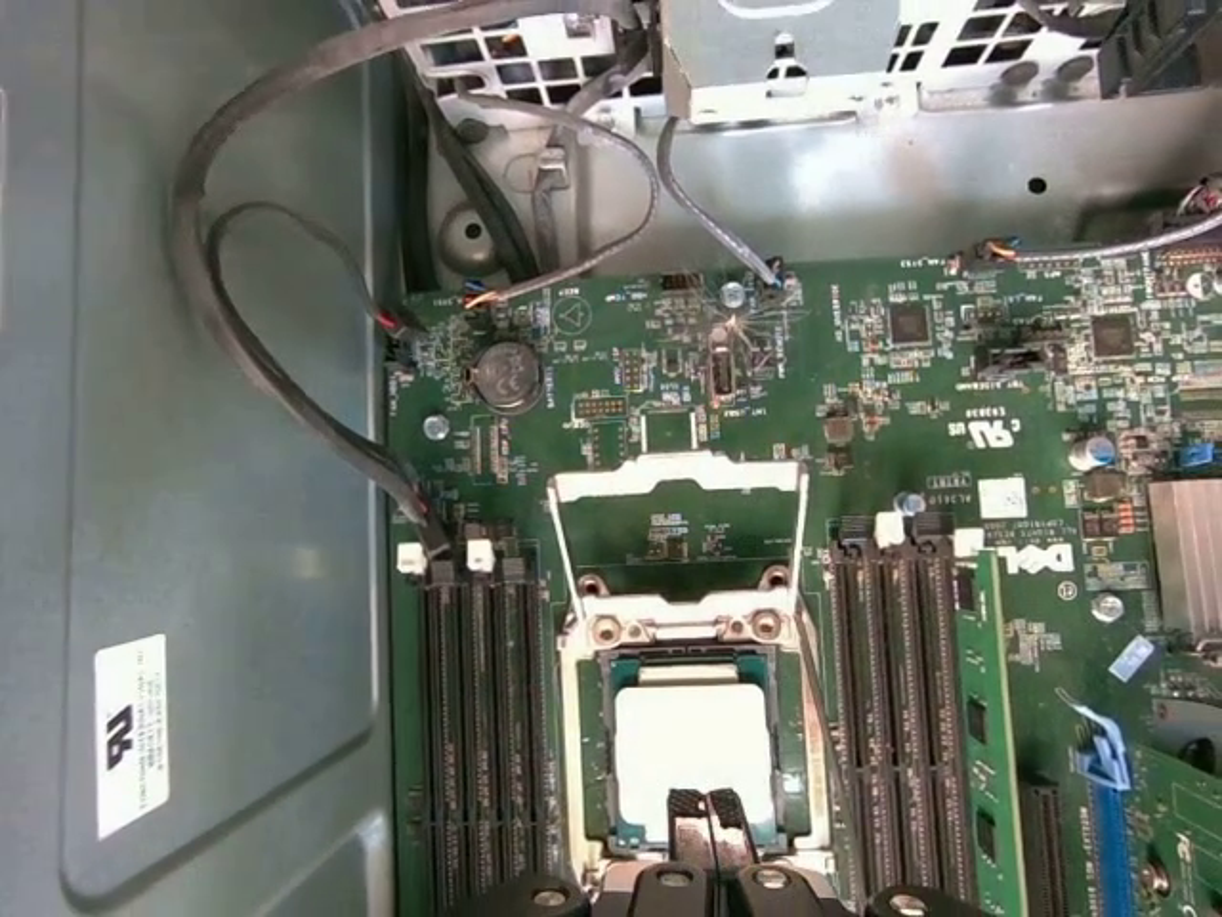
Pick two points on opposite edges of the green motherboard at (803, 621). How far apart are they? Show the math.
Physical span ≈ 17.2 cm
Endpoints: (803, 266), (803, 851)
Apparent span = 851 - 266 = 585 px
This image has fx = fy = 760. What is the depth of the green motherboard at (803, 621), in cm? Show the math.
Depth = focal length * physical span / apparent span = 760 * 17.2 / 585 = 22.3 cm
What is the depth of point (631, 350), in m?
0.236
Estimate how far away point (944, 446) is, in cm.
22.4
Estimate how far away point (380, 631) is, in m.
0.231
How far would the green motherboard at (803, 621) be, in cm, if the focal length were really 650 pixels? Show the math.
Depth = focal length * physical span / apparent span = 650 * 17.2 / 585 = 19.1 cm
